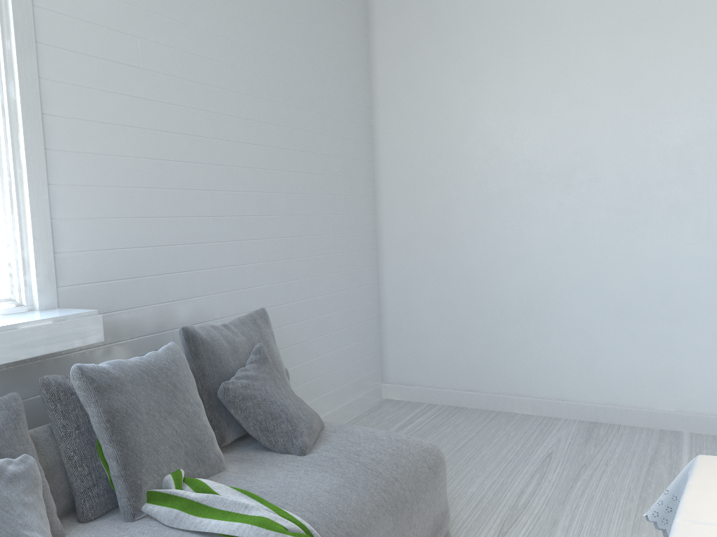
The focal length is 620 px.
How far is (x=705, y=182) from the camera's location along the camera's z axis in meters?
4.11

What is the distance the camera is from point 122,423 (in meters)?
2.23

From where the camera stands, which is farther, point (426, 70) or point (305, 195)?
point (426, 70)

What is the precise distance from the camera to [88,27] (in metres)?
2.82

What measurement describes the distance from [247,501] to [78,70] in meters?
2.01

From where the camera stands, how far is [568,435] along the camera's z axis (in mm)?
4313

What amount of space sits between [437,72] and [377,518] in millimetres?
3651

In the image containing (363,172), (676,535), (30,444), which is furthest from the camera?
(363,172)

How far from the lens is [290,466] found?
2.62 meters

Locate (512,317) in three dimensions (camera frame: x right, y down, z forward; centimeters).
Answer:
(120, 30, 483)

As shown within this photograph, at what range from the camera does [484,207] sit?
4.85 metres

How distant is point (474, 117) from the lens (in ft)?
15.8

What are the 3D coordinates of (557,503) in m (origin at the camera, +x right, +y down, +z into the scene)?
(1.06, 1.19, 3.32)

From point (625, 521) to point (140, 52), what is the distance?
3357 mm

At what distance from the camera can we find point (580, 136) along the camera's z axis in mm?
4456

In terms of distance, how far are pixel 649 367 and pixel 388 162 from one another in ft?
8.37

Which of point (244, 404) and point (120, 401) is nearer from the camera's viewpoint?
point (120, 401)

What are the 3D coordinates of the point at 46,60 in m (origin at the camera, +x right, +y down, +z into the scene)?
(-1.33, -0.93, 2.64)

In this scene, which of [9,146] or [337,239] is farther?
[337,239]

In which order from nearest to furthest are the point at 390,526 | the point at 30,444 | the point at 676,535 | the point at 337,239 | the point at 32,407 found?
the point at 676,535
the point at 30,444
the point at 390,526
the point at 32,407
the point at 337,239

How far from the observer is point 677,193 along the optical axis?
4200 mm

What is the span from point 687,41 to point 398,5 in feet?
7.11

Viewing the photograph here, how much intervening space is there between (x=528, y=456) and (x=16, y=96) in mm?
3439
